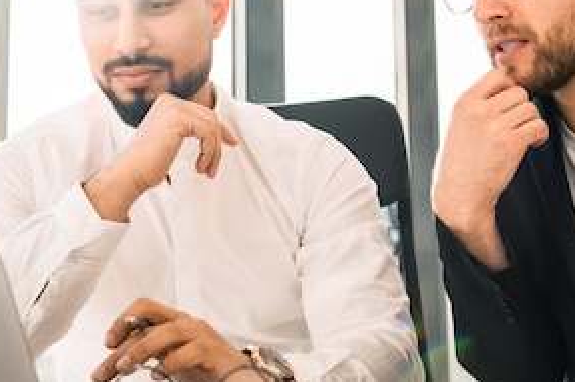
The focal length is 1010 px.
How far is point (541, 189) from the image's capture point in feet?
4.67

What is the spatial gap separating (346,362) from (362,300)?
0.16 metres

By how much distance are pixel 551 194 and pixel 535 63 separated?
0.73 ft

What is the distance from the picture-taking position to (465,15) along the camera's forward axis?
1.64 meters

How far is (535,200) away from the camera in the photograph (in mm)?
1430

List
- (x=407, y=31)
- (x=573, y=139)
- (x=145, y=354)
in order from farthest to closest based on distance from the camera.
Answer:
(x=407, y=31)
(x=573, y=139)
(x=145, y=354)

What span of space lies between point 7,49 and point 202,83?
1.74 feet

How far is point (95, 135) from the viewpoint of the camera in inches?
64.9

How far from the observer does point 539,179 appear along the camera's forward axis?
4.70ft

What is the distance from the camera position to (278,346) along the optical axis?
4.85 ft

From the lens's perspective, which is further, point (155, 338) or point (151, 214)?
point (151, 214)

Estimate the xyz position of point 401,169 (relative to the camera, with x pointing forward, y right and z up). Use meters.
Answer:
(1.61, 0.18, 0.03)

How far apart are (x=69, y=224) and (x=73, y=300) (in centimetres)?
11

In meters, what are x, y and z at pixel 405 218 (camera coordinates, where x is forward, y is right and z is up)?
(1.60, 0.19, -0.04)

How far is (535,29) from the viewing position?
1.53m

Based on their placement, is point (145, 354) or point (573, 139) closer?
point (145, 354)

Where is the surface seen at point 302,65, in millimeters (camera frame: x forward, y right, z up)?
(2971, 44, 372)

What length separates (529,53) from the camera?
1518 millimetres

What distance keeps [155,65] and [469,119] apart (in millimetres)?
572

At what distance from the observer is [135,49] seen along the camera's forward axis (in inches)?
64.4

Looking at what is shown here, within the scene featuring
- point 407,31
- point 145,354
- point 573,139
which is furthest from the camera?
point 407,31

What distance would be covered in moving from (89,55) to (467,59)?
2344 mm

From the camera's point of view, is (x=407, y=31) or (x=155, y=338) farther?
(x=407, y=31)
